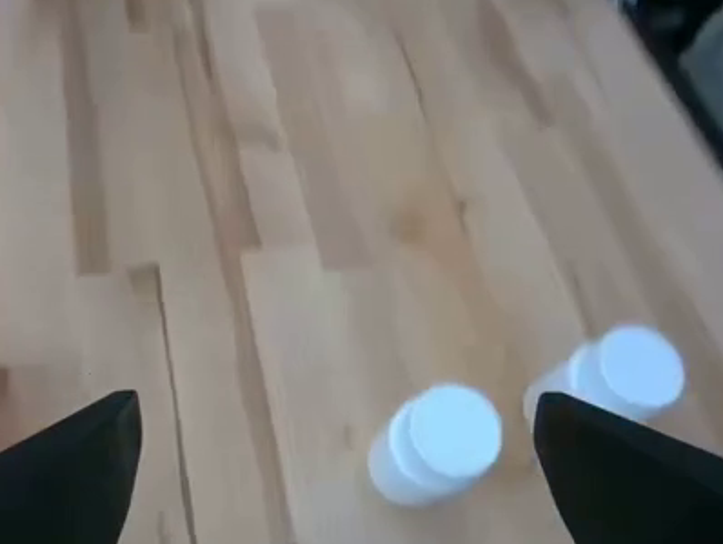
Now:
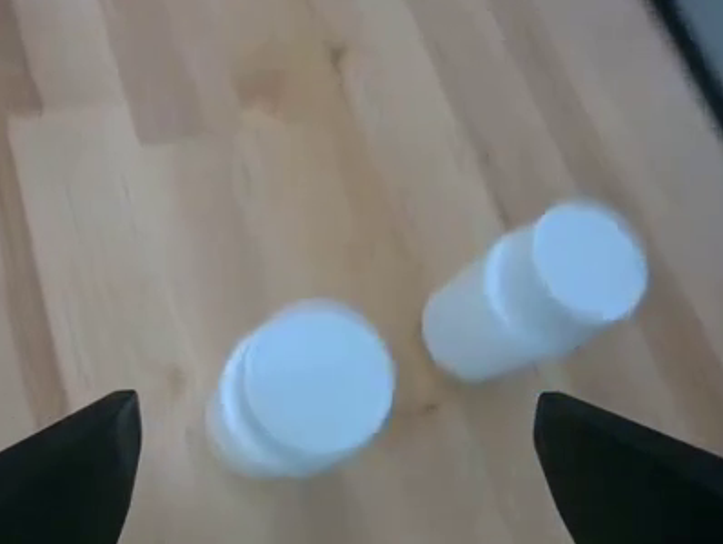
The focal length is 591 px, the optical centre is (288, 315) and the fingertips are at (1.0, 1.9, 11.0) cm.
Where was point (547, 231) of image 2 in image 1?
[610, 347]
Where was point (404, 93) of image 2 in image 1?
[511, 234]
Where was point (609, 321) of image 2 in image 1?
[657, 407]
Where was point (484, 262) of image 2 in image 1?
[568, 364]
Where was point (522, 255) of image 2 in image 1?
[593, 361]
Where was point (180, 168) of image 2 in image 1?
[351, 288]
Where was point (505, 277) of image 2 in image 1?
[581, 376]
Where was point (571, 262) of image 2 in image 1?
[627, 368]
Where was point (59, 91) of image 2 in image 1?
[271, 235]
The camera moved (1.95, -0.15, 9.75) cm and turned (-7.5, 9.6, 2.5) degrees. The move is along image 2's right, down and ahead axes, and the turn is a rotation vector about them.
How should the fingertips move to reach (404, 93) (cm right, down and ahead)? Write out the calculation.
In image 1: (511, 234)
Lens distortion: small
With the camera's turn undone = (511, 234) rotated by (7.5, -9.6, -2.5) degrees = (403, 151)
Shift in y = 151 - 93 = 58 px
Pixels from centre = 151 - 315 = -164 px
Depth = (focal length * move down - pixels from centre * move ahead) / shift = (591 * (-0.15) - (-164) * 9.75) / 58 = (-88.65 - (-1599)) / 58 = 1510.35 / 58 = 26.0 cm
Right of the camera = (x - centre x) * depth / focal length = (404 - 288) * 26.0 / 591 = 5.1 cm
Down from the camera = (y - centre y) * depth / focal length = (93 - 315) * 26.0 / 591 = -9.8 cm
Offset = (right, down, depth) - fingertips = (5.1, -9.8, 26.0) - (1.0, 1.9, 11.0) = (4.1, -11.7, 15.0) cm
Would closing now pinch that exact spot? no
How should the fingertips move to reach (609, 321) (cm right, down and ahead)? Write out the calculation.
In image 1: (657, 407)
Lens distortion: small
With the camera's turn undone = (657, 407) rotated by (7.5, -9.6, -2.5) degrees = (530, 312)
Shift in x = 530 - 609 = -79 px
Pixels from centre = 530 - 288 = 242 px
Depth = (focal length * move right - pixels from centre * move ahead) / shift = (591 * 1.95 - 242 * 9.75) / (-79) = (1152.45 - 2359.5) / (-79) = -1207.05 / (-79) = 15.3 cm
Right of the camera = (x - centre x) * depth / focal length = (609 - 288) * 15.3 / 591 = 8.3 cm
Down from the camera = (y - centre y) * depth / focal length = (321 - 315) * 15.3 / 591 = 0.2 cm
Offset = (right, down, depth) - fingertips = (8.3, 0.2, 15.3) - (1.0, 1.9, 11.0) = (7.3, -1.7, 4.3) cm
Would closing now pinch that exact spot? no
